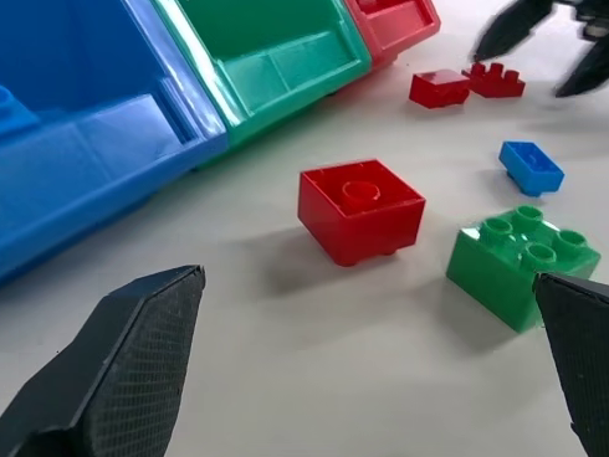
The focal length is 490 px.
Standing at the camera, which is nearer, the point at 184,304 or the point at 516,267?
the point at 184,304

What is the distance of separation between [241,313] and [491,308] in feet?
0.262

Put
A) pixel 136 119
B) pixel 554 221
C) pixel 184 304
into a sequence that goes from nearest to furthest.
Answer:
pixel 184 304 → pixel 136 119 → pixel 554 221

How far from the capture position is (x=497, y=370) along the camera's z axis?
0.441 ft

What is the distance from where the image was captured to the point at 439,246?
0.182 m

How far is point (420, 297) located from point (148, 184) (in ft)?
0.304

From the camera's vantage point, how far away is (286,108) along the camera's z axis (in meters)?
0.208

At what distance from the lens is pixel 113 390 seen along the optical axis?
6.3 cm

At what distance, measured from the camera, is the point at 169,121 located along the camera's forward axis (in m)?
0.161

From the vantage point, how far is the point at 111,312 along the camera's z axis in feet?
0.246

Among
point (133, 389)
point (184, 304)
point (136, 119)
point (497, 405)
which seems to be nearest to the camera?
point (133, 389)

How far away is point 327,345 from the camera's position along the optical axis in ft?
0.455

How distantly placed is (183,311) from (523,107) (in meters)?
0.287

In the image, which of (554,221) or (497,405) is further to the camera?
(554,221)

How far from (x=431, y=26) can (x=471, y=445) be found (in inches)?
11.87

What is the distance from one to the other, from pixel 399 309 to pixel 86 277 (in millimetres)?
98

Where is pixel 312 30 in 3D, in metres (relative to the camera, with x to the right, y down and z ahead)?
(0.004, -0.104, 0.262)

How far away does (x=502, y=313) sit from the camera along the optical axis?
151mm

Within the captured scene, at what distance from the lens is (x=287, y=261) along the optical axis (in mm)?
169

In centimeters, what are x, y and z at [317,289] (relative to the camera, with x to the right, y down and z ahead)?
(0.4, 2.0, 15.8)

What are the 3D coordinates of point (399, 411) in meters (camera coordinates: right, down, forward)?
(0.024, 0.047, 0.121)

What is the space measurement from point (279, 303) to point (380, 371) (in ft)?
0.127

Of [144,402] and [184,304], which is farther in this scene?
[184,304]
